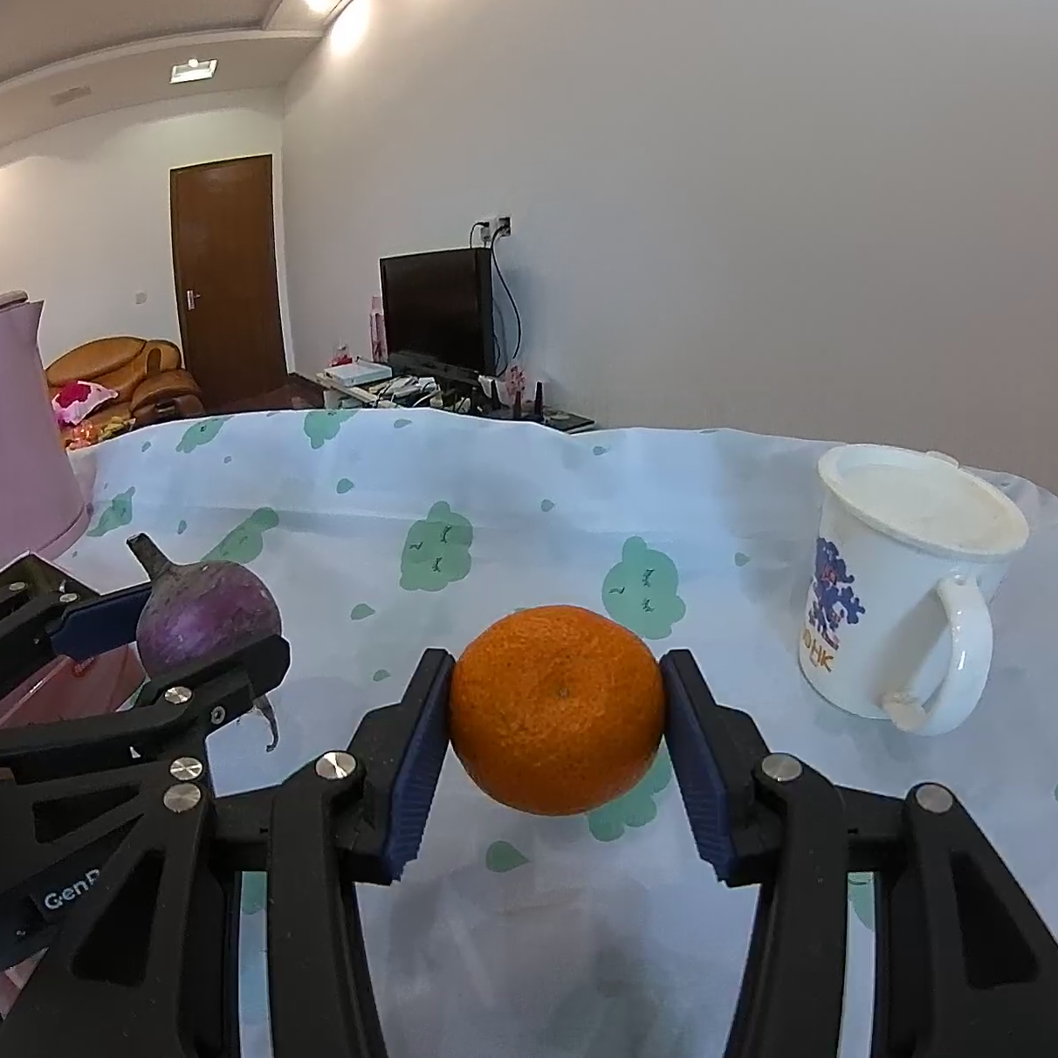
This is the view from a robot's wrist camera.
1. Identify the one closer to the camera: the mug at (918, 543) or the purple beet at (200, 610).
the purple beet
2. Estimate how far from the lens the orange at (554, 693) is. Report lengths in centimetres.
9.9 cm
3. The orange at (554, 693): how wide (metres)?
0.043 m
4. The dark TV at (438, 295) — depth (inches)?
70.0 in
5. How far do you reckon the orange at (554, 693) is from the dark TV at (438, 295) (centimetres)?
193.4 cm
